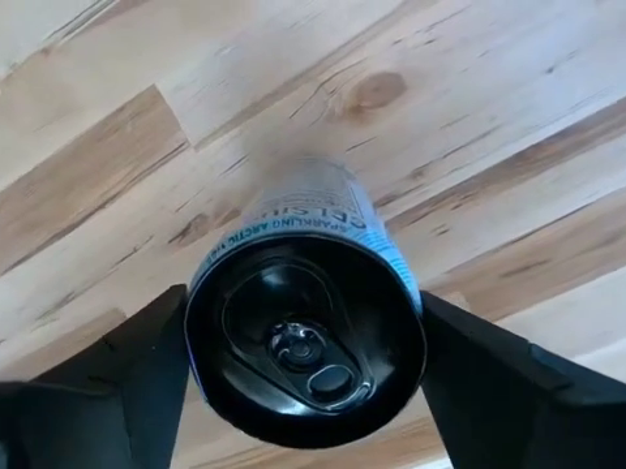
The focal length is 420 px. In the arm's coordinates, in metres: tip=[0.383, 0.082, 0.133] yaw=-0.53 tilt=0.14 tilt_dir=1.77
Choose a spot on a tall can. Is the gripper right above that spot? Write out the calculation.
Tall can: pixel (307, 347)
Spot straight below the gripper: (311, 305)
Gap right in the picture: about -0.001 m
Gap up in the picture: about -0.003 m
Picture right, in the arm's axes = (cos(yaw), sin(yaw)) = (cos(-0.53), sin(-0.53)) = (0.863, -0.506)
Picture up, in the arm's axes = (-sin(yaw), cos(yaw)) = (0.506, 0.863)
Move = gap right * picture right + gap up * picture up = -0.001 * (0.863, -0.506) + (-0.003) * (0.506, 0.863) = (-0.002, -0.002) m
Target = tip + move = (0.383, 0.082) + (-0.002, -0.002) = (0.381, 0.080) m
Length of the move = sqrt((-0.002)^2 + (-0.002)^2) = 0.003 m
Lined up (within 0.02 m)? 0.003 < 0.02, so yes
